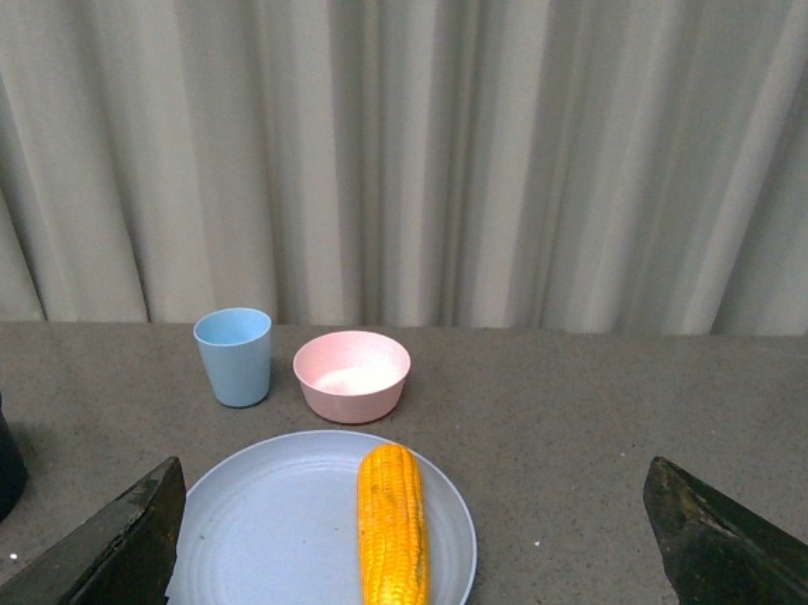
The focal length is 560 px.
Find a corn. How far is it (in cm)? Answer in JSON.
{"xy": [389, 480], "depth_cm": 41.7}
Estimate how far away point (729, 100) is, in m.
0.585
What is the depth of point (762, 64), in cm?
55.3
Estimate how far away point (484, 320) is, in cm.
73.1
